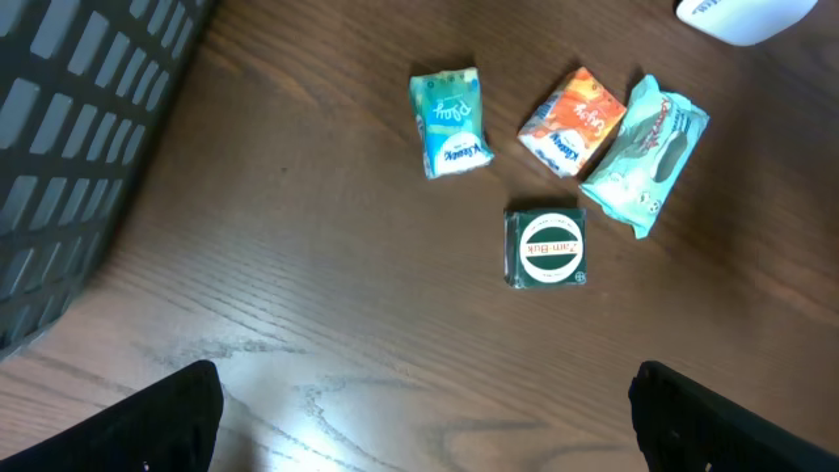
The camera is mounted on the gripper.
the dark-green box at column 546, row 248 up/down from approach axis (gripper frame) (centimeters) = down: 8.6
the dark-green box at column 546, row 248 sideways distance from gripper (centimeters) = right: 9.9
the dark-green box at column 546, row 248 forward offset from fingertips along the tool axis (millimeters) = 232
